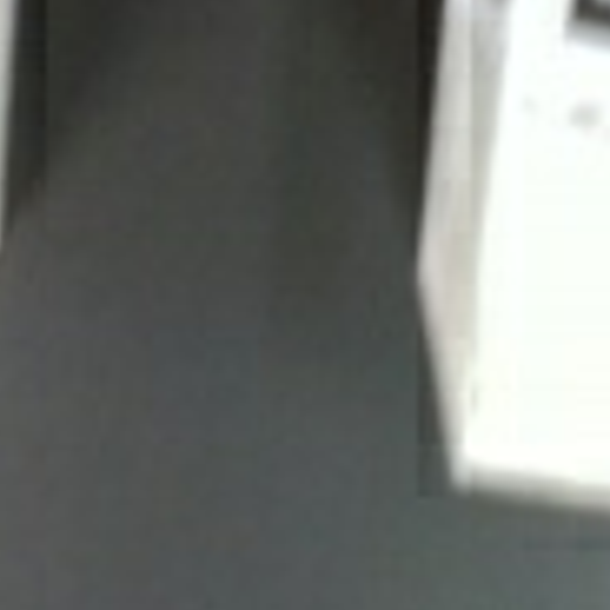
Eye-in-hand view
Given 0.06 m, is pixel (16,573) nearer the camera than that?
no
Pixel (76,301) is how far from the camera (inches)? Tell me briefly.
The estimated depth of pixel (76,301) from the camera is 5 in.
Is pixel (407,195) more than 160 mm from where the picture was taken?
no
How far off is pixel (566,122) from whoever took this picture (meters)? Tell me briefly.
In camera coordinates, pixel (566,122) has a depth of 0.09 m.
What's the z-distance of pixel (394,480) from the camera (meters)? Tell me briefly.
From where the picture was taken, pixel (394,480) is about 0.12 m away.
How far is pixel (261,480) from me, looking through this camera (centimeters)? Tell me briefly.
The camera is separated from pixel (261,480) by 12 cm.
